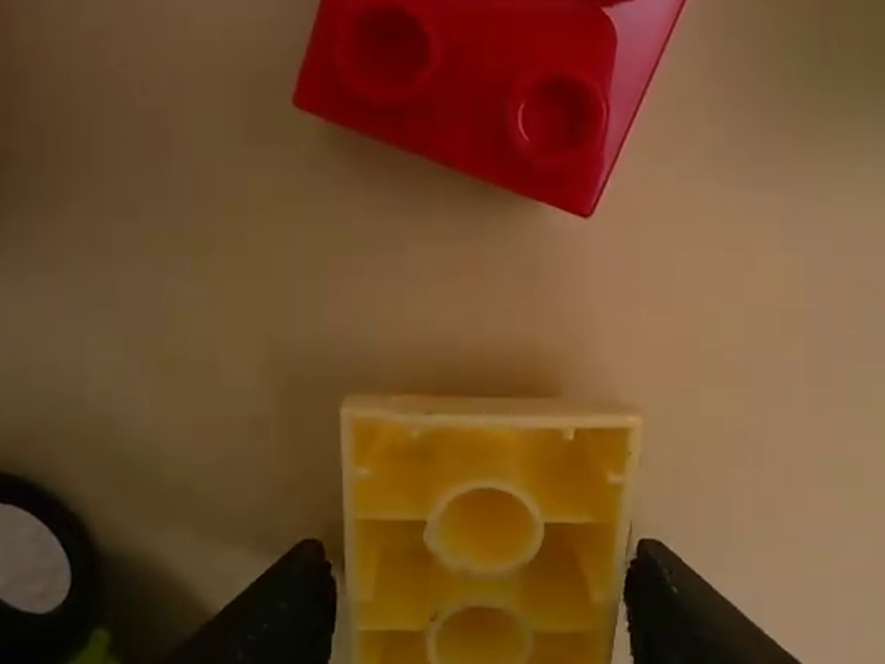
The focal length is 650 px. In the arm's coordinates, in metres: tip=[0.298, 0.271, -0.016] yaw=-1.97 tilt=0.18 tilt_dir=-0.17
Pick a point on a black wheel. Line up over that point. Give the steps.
Black wheel: pixel (19, 568)
Where the gripper would land: (476, 576)
Gap right in the picture ≈ -0.057 m
Gap up in the picture ≈ 0.011 m
Picture right, in the arm's axes = (cos(yaw), sin(yaw)) = (cos(-1.97), sin(-1.97)) = (-0.389, -0.921)
Picture up, in the arm's axes = (-sin(yaw), cos(yaw)) = (0.921, -0.389)
Move = gap right × picture right + gap up × picture up = -0.057 × (-0.389, -0.921) + 0.011 × (0.921, -0.389) = (0.032, 0.048) m
Goal = tip + move = (0.298, 0.271) + (0.032, 0.048) = (0.330, 0.319) m
Distance to move = √(0.032² + 0.048²) = 0.058 m
Lined up before moving (within 0.02 m)? 0.058 ≥ 0.02, so no
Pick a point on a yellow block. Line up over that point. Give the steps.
Yellow block: pixel (484, 574)
Where the gripper would land: (476, 576)
Gap right in the picture ≈ 0.002 m
Gap up in the picture ≈ 0.008 m
Picture right, in the arm's axes = (cos(yaw), sin(yaw)) = (cos(-1.97), sin(-1.97)) = (-0.389, -0.921)
Picture up, in the arm's axes = (-sin(yaw), cos(yaw)) = (0.921, -0.389)
Move = gap right × picture right + gap up × picture up = 0.002 × (-0.389, -0.921) + 0.008 × (0.921, -0.389) = (0.007, -0.005) m
Goal = tip + move = (0.298, 0.271) + (0.007, -0.005) = (0.305, 0.266) m
Distance to move = √(0.007² + (-0.005)²) = 0.009 m
Lined up before moving (within 0.02 m)? 0.009 < 0.02, so yes
